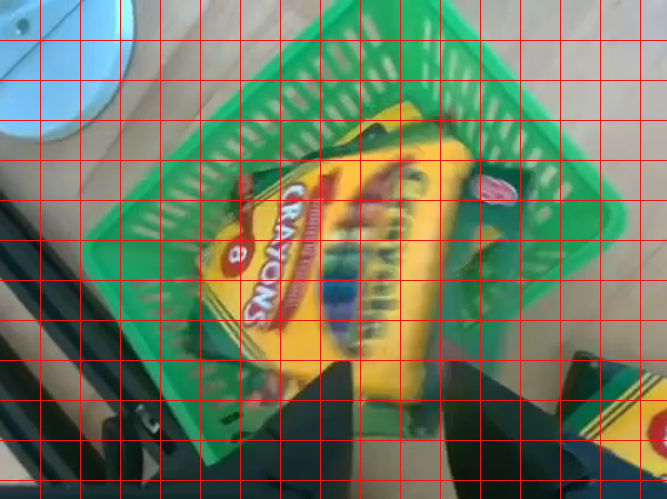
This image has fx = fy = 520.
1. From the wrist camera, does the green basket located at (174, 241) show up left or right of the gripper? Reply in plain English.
For the green basket located at (174, 241), it's left.
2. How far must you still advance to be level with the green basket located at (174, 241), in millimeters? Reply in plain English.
Approximately 118 mm.
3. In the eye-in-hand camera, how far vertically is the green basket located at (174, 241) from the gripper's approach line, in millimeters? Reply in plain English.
Estimate: 1 mm up.
